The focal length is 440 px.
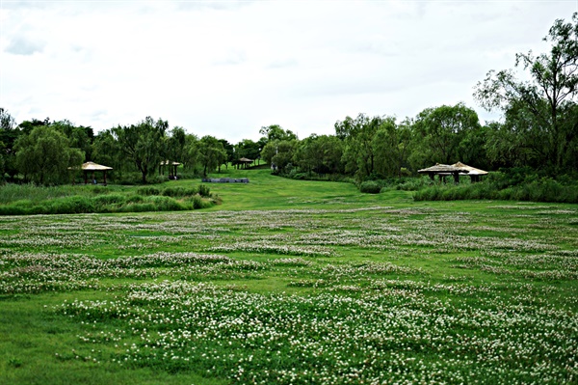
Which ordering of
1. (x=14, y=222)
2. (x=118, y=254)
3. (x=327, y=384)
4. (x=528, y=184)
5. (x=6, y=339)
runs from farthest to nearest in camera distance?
1. (x=528, y=184)
2. (x=14, y=222)
3. (x=118, y=254)
4. (x=6, y=339)
5. (x=327, y=384)

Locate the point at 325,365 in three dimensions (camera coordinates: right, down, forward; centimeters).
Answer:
(61, 292, 743)

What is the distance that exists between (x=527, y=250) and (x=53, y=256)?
61.9 ft

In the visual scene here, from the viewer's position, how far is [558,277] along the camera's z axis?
13859 millimetres

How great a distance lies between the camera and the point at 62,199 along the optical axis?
135 ft

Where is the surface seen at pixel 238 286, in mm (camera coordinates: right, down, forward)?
(-1434, 2649, 12414)

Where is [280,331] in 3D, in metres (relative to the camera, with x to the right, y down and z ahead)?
(-0.17, 2.83, 8.95)

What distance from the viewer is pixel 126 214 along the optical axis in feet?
123

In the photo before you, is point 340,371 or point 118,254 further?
point 118,254

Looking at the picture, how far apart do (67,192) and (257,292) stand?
145 feet

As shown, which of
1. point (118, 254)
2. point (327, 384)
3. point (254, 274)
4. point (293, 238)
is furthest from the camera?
point (293, 238)

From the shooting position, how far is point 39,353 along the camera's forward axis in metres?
7.52

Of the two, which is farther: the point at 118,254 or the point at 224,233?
the point at 224,233

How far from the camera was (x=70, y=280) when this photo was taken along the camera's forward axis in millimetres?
12375

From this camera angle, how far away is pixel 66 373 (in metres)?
6.84

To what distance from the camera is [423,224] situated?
93.7ft

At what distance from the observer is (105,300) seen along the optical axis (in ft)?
34.5

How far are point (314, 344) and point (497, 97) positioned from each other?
2190 inches

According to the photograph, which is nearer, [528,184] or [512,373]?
[512,373]

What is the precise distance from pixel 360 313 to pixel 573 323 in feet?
14.9

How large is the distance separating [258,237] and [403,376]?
639 inches

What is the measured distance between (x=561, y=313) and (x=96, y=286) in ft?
38.4

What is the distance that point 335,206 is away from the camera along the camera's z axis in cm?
4800
